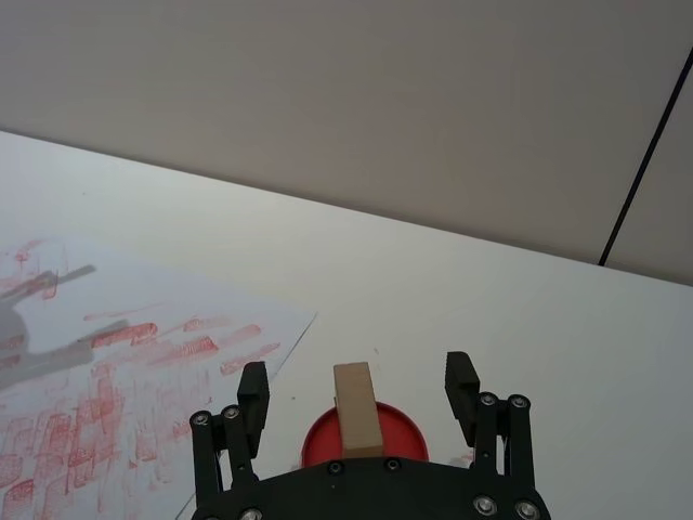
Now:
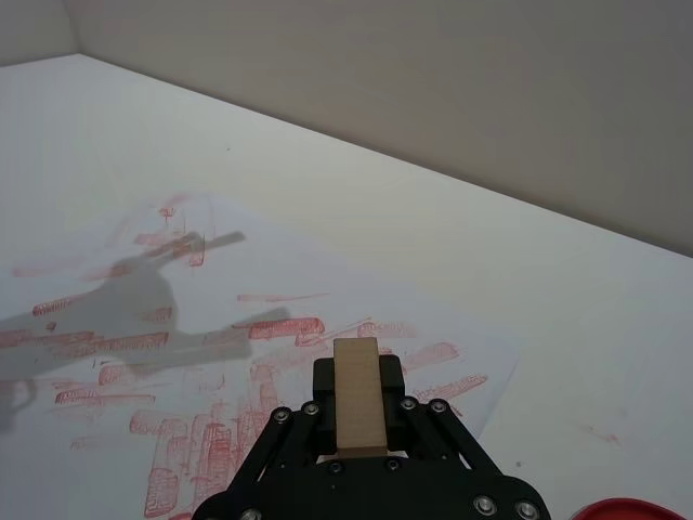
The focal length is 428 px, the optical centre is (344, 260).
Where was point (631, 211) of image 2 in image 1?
[409, 204]
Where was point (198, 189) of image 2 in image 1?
[54, 232]
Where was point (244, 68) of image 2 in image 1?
[95, 118]
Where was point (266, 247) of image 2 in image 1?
[113, 274]
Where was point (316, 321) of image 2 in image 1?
[151, 325]
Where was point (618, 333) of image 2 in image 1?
[387, 296]
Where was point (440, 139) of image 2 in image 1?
[266, 164]
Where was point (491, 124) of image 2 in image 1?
[298, 148]
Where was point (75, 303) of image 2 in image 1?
out of view
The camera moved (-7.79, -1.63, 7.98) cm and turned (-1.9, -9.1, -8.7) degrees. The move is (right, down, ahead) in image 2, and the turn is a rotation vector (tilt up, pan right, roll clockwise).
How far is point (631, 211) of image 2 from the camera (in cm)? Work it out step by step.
In image 1: (409, 204)
Lens distortion: small
With the camera's turn undone = (409, 204) rotated by (1.9, 9.1, 8.7) degrees = (490, 203)
Parallax in x = 490 − 631 = -141 px
Pixels from centre = 490 − 344 = 146 px
Depth = (focal length × move right − pixels from centre × move ahead) ÷ parallax = (428 × (-7.79) − 146 × 7.98) ÷ (-141) = (-3334.12 − 1165.08) ÷ (-141) = -4499.2 ÷ (-141) = 31.9 cm
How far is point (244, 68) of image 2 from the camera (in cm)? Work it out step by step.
In image 1: (95, 118)
Lens distortion: small
With the camera's turn undone = (95, 118) rotated by (1.9, 9.1, 8.7) degrees = (199, 84)
Parallax in x = 199 − 244 = -45 px
Pixels from centre = 199 − 344 = -145 px
Depth = (focal length × move right − pixels from centre × move ahead) ÷ parallax = (428 × (-7.79) − (-145) × 7.98) ÷ (-45) = (-3334.12 − (-1157.1)) ÷ (-45) = -2177.02 ÷ (-45) = 48.4 cm
